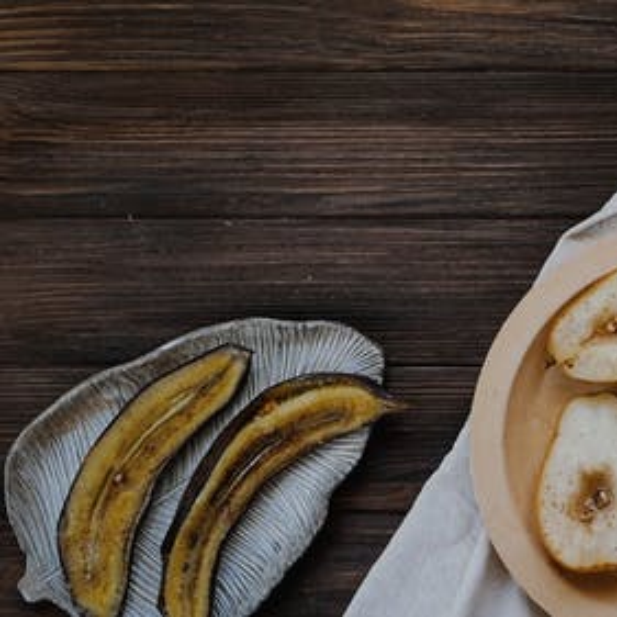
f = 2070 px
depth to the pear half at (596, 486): 107.0 centimetres
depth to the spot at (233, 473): 110.9 centimetres
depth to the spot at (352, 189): 115.5 centimetres
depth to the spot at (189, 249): 115.7 centimetres
